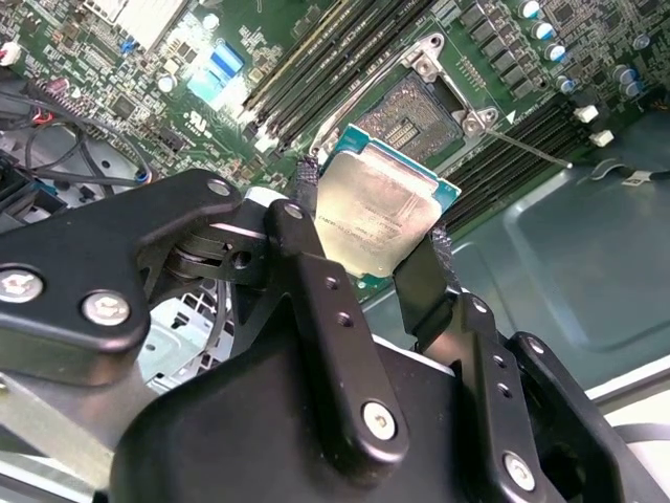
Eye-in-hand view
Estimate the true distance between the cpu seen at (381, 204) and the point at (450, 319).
around 45 mm
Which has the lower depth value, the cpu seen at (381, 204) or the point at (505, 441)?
the point at (505, 441)
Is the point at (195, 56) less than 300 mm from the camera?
yes
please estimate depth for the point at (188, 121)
around 260 mm
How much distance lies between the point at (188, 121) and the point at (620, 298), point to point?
around 256 mm
